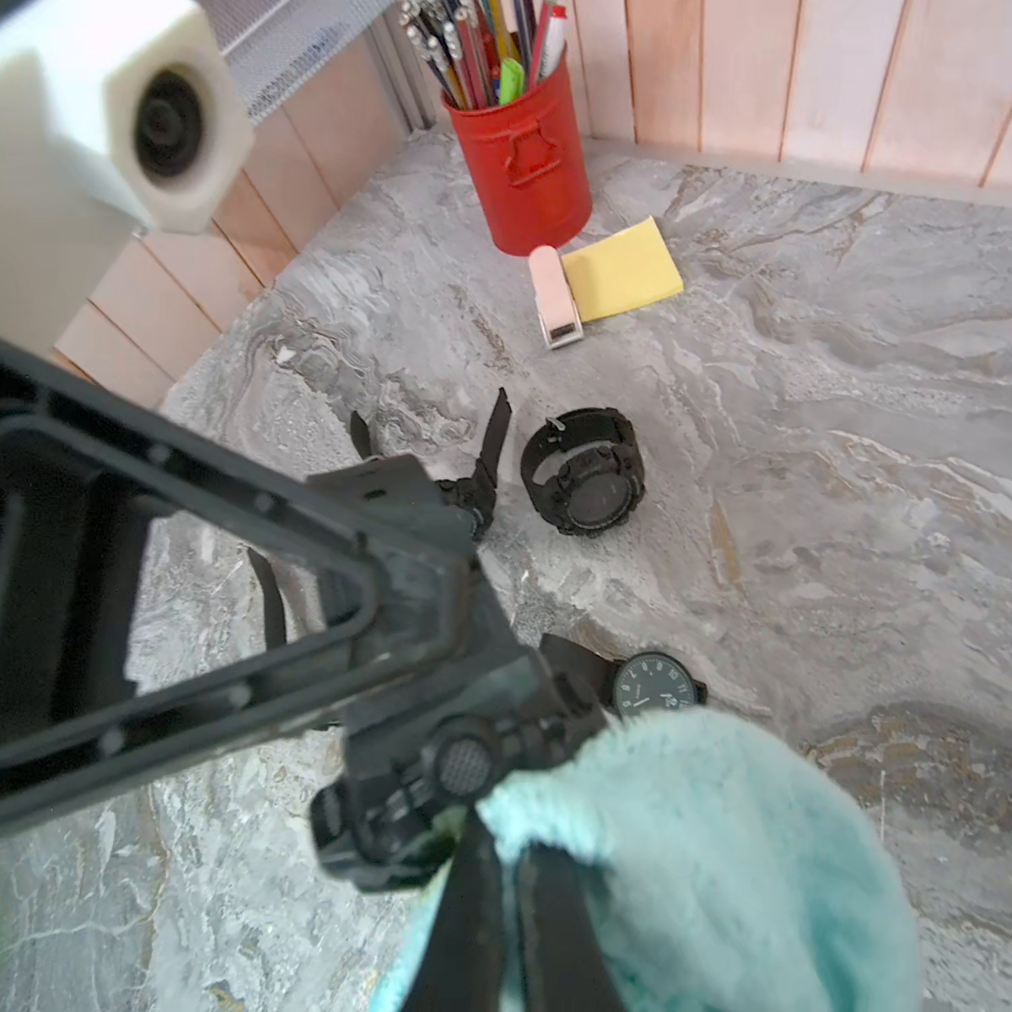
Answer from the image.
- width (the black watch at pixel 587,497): 6.6cm.
